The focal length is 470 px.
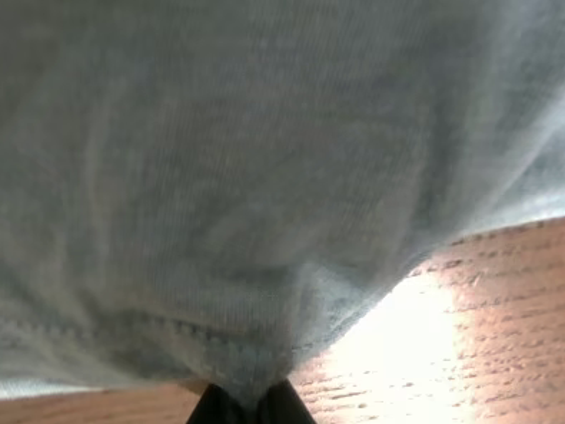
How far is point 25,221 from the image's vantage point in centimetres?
7.6

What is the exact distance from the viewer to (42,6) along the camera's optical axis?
0.201 ft

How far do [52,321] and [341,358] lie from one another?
2.19 inches

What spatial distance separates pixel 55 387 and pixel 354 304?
6.2 cm

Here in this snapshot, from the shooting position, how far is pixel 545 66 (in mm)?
69

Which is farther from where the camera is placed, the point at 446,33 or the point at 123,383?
the point at 123,383

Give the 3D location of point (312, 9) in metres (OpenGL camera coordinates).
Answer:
(0.004, 0.027, -0.064)

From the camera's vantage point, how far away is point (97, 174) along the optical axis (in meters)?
0.072

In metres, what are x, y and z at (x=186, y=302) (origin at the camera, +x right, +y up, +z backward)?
(-0.017, -0.016, -0.082)

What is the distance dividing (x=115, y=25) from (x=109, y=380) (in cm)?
6.6

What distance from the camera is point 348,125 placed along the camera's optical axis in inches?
2.84

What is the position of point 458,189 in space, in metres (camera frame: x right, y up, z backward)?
(0.028, 0.003, -0.076)

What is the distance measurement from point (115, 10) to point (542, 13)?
59 millimetres

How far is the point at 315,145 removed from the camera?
7.3 centimetres

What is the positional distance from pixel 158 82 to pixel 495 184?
5.4 centimetres

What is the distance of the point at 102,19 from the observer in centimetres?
6.3

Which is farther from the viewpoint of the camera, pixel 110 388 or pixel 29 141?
pixel 110 388

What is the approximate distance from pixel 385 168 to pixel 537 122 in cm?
2.3

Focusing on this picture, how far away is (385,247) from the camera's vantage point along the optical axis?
0.080 m

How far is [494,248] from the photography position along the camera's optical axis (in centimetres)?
8.2
